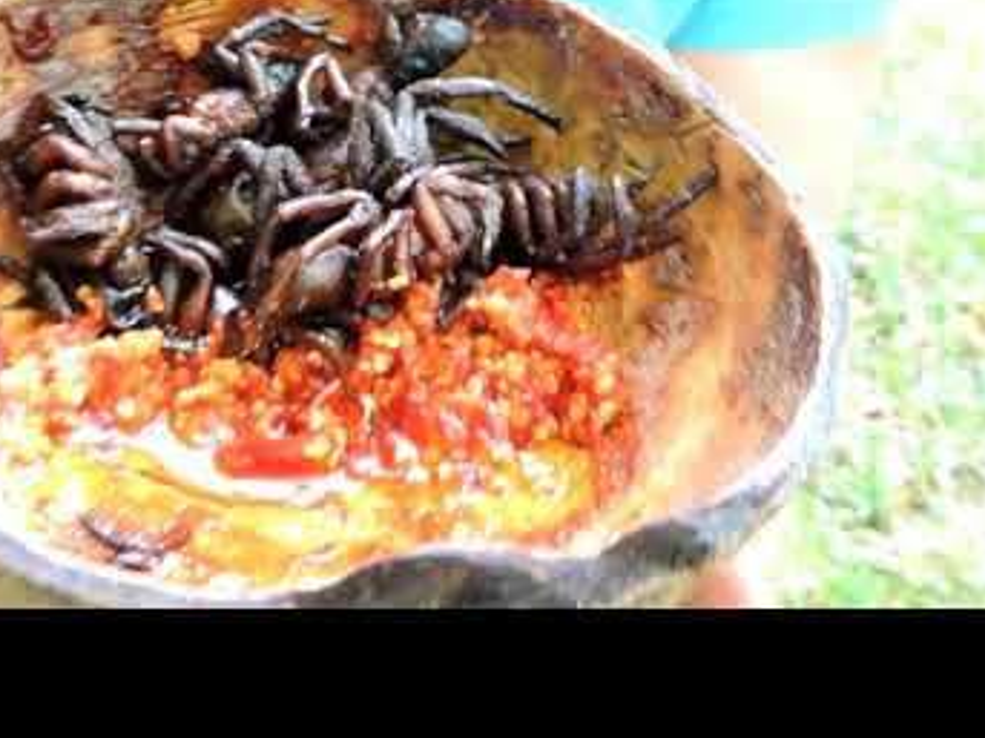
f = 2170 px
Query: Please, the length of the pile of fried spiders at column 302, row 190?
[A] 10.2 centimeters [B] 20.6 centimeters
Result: [A] 10.2 centimeters
